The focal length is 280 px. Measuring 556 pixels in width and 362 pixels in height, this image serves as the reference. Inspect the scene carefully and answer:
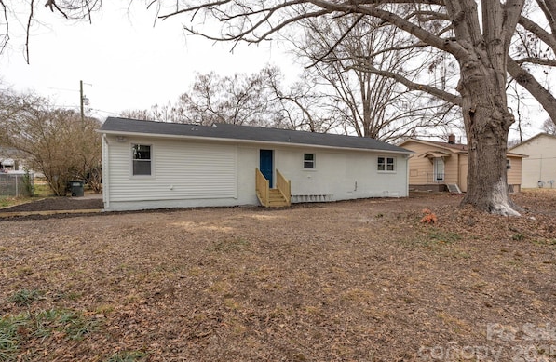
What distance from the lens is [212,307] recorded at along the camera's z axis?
8.49 ft

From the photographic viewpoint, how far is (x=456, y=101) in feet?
29.4

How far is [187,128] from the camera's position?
11.2 m

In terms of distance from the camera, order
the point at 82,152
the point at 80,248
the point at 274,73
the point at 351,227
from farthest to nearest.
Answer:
the point at 274,73 > the point at 82,152 > the point at 351,227 > the point at 80,248

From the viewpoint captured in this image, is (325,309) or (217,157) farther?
(217,157)

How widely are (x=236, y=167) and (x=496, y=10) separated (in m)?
9.12

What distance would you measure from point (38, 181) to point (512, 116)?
23.9 metres

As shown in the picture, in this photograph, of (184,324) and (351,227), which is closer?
(184,324)

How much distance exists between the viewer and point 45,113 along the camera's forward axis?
14.2 m

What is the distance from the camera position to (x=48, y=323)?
2.30m

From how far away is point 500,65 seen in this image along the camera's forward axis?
6753mm

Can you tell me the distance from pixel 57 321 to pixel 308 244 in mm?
3423

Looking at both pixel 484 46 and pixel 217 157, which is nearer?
pixel 484 46

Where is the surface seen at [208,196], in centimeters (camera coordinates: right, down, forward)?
(-267, 62, 1083)

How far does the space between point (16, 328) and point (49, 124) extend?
15.6 m

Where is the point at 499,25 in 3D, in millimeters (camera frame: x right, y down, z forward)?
(5481, -3835, 6810)

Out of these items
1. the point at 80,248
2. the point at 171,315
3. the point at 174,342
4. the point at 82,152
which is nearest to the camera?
the point at 174,342

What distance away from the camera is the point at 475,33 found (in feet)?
22.4

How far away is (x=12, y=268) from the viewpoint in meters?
3.58

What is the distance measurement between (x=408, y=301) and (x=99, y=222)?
726 cm

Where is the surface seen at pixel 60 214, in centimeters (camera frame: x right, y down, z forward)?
(-636, 99, 835)

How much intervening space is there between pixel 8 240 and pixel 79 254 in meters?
2.09

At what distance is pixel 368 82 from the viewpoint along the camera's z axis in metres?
22.4
